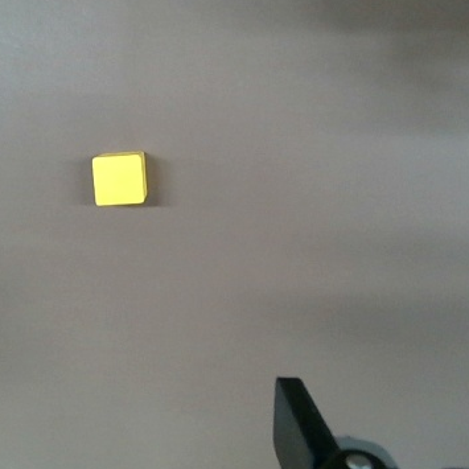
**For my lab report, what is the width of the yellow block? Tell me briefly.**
The yellow block: about 5.2 centimeters.

